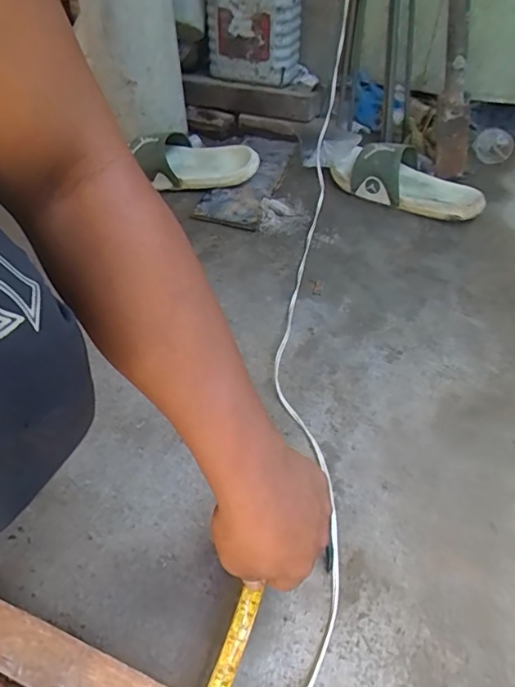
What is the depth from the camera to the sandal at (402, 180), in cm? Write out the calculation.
Opposite edges: (330, 164), (484, 208)
Actual size parallel to the image plane ~ 28.6 cm
Size in pixels = sqrt((484 - 330)**2 + (208 - 164)**2) = 160 px
Focal length ~ 500 px
Distance from the camera = focal length * actual size / size in pixels = 500 * 28.6 / 160 = 89.4 cm
